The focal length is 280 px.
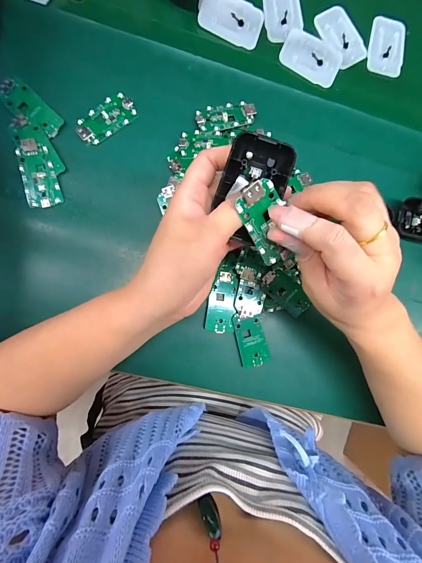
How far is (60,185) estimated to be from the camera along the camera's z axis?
0.284 metres

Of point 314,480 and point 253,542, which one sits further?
point 314,480

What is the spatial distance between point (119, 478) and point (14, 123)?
0.325 meters

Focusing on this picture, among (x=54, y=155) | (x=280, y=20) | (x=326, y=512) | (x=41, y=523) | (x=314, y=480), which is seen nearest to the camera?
(x=41, y=523)

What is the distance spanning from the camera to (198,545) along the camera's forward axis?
0.162 meters

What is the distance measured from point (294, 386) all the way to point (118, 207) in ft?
0.913

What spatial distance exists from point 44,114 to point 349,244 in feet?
1.017

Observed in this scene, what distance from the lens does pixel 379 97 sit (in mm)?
341

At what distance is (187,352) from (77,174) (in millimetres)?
219

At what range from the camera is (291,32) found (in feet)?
1.055

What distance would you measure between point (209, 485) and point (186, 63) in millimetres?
384

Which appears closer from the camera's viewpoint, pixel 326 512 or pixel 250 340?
pixel 326 512

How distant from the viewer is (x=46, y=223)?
0.925 ft

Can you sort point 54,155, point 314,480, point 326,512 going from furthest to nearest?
1. point 54,155
2. point 314,480
3. point 326,512

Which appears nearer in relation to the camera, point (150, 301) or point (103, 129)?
point (150, 301)

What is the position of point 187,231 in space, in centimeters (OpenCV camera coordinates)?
(-1.4, -3.1, 17.1)

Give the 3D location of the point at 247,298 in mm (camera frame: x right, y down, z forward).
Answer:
(39, 18, 301)

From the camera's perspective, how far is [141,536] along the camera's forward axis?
15.8 centimetres

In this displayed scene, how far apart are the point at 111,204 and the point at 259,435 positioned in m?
0.272

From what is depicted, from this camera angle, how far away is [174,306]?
0.181 meters

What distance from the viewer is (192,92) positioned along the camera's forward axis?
299mm

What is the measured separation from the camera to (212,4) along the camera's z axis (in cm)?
30.8

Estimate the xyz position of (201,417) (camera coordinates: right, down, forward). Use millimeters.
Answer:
(-9, 130, 268)
